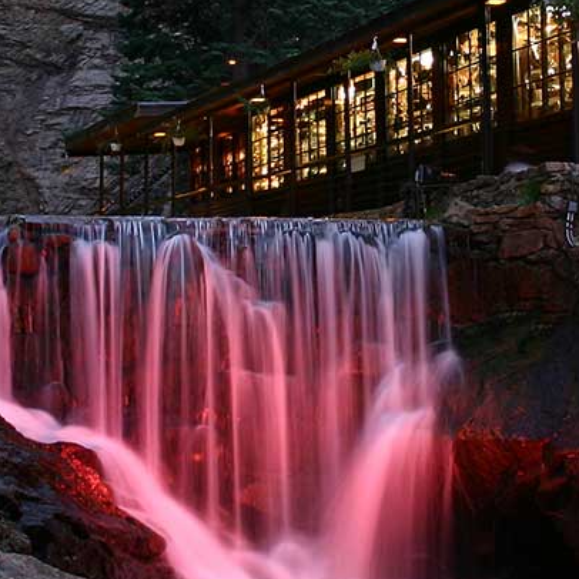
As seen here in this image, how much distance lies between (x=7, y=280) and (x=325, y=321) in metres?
4.26

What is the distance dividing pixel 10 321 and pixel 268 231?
3.73 m

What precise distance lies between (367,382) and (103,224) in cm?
407

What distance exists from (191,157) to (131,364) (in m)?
25.5

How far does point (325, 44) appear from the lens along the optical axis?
1019 inches

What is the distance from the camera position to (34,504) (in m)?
10.4

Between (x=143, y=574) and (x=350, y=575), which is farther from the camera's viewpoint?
(x=350, y=575)

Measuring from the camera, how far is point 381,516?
14.7 metres

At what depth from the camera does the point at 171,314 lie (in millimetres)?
15458

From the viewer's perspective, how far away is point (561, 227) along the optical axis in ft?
49.6

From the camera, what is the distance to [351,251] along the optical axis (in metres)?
16.6

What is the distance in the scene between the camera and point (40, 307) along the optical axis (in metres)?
14.9

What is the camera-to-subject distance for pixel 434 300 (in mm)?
16420

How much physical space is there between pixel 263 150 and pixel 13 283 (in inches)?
797

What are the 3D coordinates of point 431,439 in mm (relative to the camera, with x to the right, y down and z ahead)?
(1774, 1876, 14887)

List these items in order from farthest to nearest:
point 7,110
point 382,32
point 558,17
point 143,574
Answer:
point 7,110, point 382,32, point 558,17, point 143,574

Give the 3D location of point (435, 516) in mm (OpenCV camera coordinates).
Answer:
(1790, 2779, 14614)

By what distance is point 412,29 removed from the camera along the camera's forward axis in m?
24.1

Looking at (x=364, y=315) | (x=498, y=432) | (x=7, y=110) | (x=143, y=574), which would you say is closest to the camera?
(x=143, y=574)

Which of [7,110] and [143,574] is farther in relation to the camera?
[7,110]

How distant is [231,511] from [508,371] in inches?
150

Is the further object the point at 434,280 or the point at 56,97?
the point at 56,97

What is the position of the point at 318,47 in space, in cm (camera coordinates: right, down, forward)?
(65, -538, 2635)
